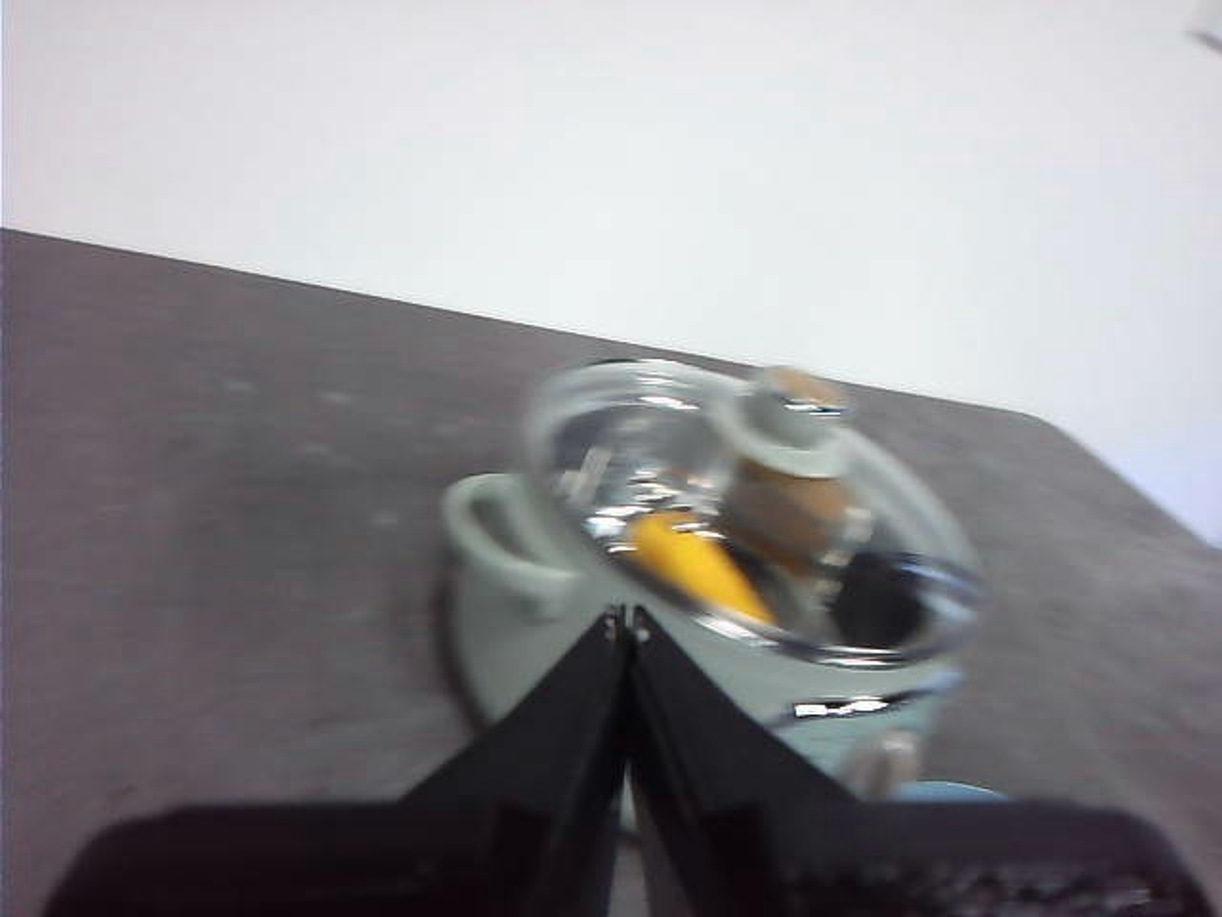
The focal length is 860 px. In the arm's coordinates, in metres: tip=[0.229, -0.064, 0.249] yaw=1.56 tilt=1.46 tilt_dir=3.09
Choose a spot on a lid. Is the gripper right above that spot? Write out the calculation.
Lid: at (736, 495)
Spot straight below the gripper: below the picture
Error right in the picture ≈ 0.098 m
Error up in the picture ≈ 0.286 m
Picture right, in the arm's axes = (cos(yaw), sin(yaw)) = (cos(1.56), sin(1.56)) = (0.011, 1.000)
Picture up, in the arm's axes = (-sin(yaw), cos(yaw)) = (-1.000, 0.011)
Move = error right * picture right + error up * picture up = 0.098 * (0.011, 1.000) + 0.286 * (-1.000, 0.011) = (-0.285, 0.101) m
New position = tip + move = (0.229, -0.064) + (-0.285, 0.101) = (-0.056, 0.037) m
Length of the move = sqrt((-0.285)^2 + 0.101^2) = 0.302 m
Lined up (within 0.02 m)? 0.302 >= 0.02, so no
